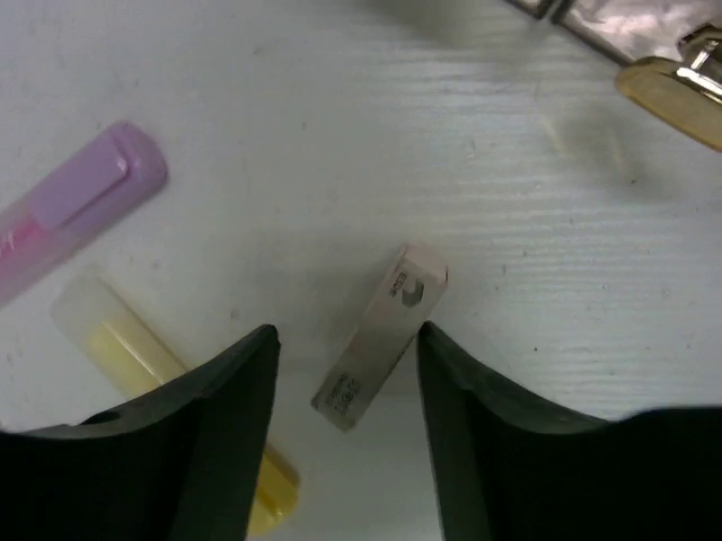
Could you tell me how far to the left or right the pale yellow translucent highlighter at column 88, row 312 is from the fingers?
10.4 cm to the left

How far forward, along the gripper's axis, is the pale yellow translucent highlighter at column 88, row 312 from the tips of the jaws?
2.1 cm

